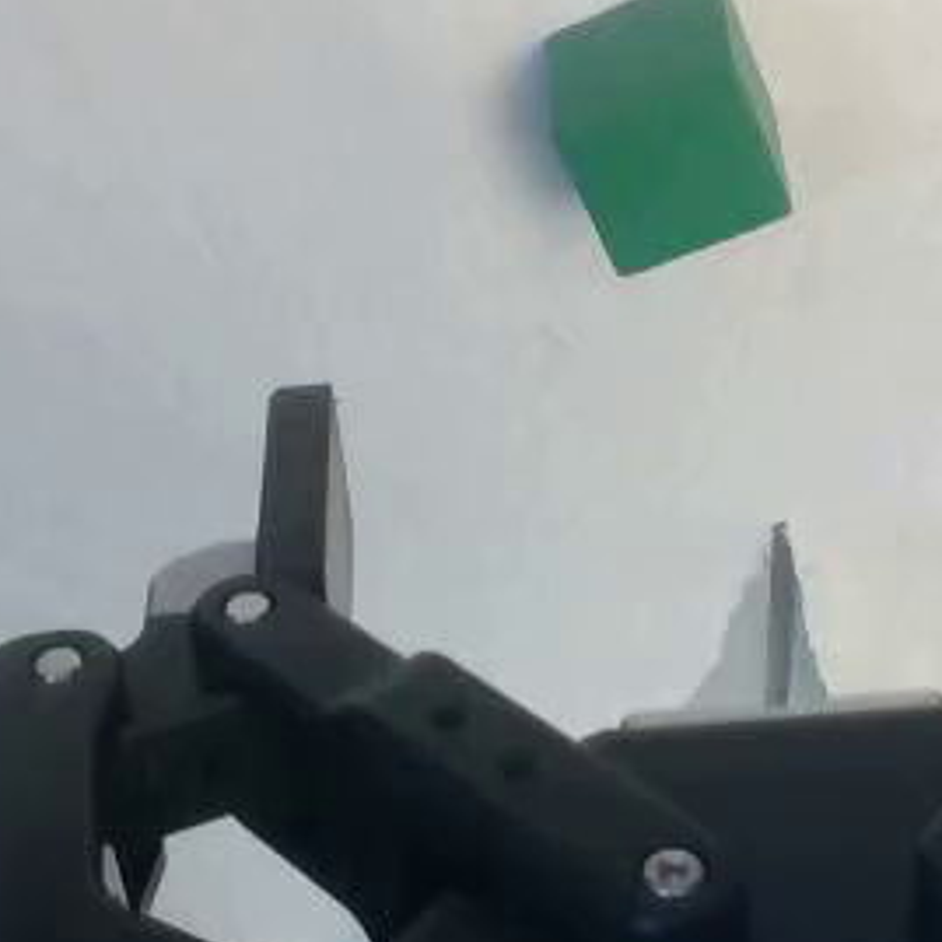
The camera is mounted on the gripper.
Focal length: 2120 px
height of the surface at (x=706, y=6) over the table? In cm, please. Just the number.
1.8
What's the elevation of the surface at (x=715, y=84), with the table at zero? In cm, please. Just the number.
5.0
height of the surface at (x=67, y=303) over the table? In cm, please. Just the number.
0.0
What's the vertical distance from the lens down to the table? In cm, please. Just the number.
53.2
